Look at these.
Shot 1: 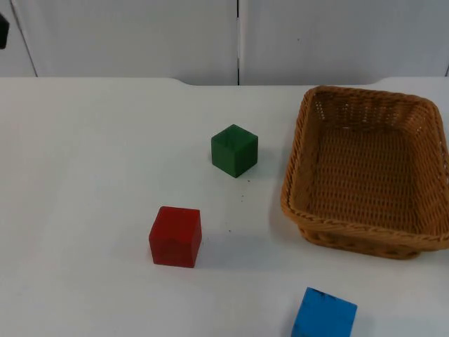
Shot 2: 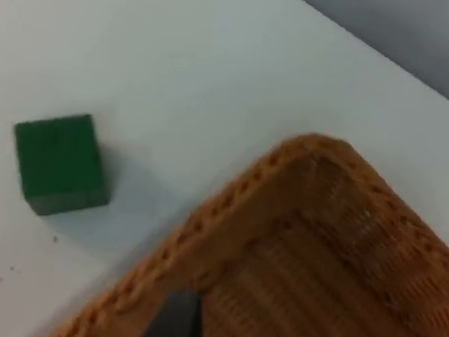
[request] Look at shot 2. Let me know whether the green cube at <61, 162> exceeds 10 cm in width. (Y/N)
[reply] N
